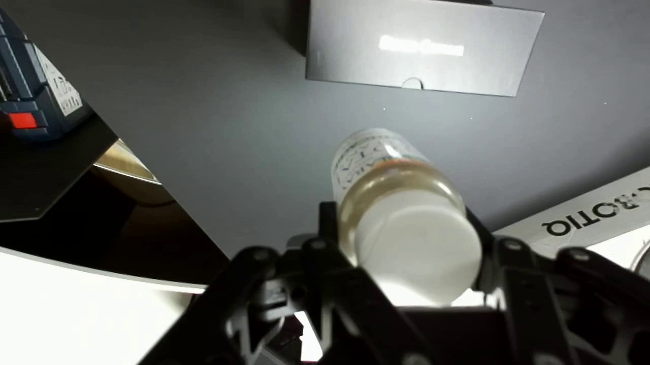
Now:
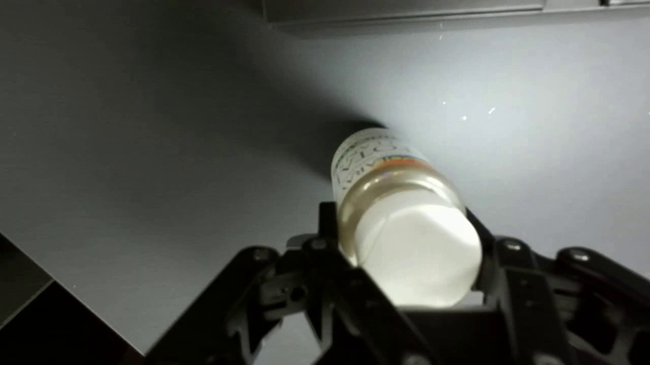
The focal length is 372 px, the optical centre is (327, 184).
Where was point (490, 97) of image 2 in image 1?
[398, 99]
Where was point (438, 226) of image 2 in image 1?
moved
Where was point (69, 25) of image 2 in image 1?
[187, 33]
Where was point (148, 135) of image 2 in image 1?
[219, 95]
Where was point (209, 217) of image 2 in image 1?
[245, 143]
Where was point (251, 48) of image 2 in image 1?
[282, 59]
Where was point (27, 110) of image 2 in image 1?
[153, 73]
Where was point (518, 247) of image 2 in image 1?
on the gripper
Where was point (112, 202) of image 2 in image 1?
[192, 129]
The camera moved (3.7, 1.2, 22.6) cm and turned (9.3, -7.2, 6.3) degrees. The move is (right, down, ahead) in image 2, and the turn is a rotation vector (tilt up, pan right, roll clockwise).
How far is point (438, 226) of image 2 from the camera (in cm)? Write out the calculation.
Same point in image 1: it moved, so can't triangulate
Estimated depth ≈ 12.5 cm
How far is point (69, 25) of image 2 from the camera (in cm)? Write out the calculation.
Same point in image 1: (187, 33)
Lens distortion: small
With the camera's turn undone = (187, 33) rotated by (-9.3, 7.2, -6.3) degrees = (232, 116)
Shift in x = 232 - 69 = 163 px
Pixels from centre = 232 - 327 = -95 px
Depth = (focal length * move right - pixels from centre * move ahead) / shift = (372 * 3.7 - (-95) * 22.6) / 163 = (1376.4 - (-2147)) / 163 = 3523.4 / 163 = 21.6 cm
